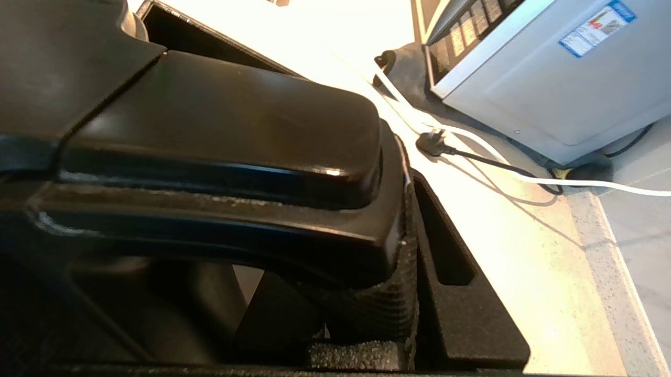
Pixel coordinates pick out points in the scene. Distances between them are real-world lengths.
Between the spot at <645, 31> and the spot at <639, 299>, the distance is 38.6 cm.
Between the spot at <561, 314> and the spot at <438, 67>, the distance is 40.0 cm.
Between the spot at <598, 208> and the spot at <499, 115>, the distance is 25.8 cm.
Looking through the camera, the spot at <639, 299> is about 51.2 cm away.
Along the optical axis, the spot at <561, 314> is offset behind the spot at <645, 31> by 7.2 cm.
